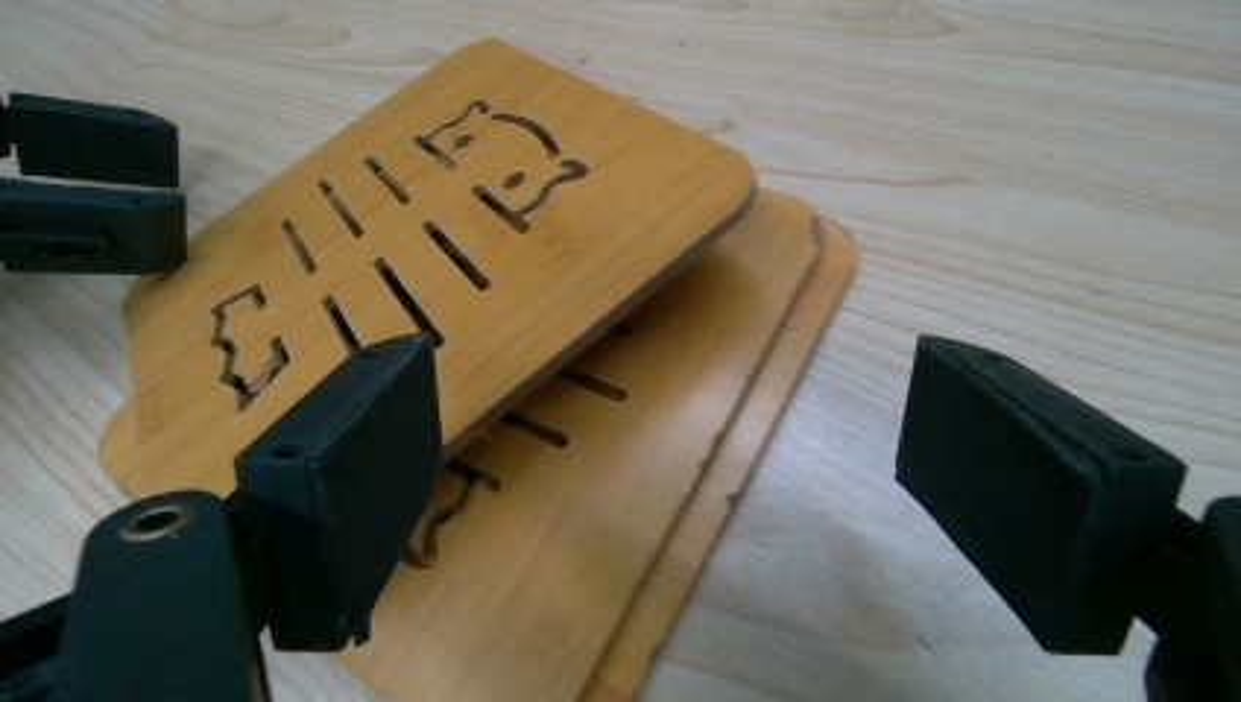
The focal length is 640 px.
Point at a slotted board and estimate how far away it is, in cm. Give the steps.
Pixel: (484, 220)
Edge pixels: (127, 484), (648, 112)
Size in the image = sqrt((648 - 127)**2 + (484 - 112)**2) = 640 px
Physical size ~ 15.2 cm
Depth = focal length * physical size / size in the image = 640 * 15.2 / 640 = 15.2 cm
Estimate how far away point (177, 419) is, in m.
0.146
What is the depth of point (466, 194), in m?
0.160
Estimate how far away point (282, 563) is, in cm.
6.4
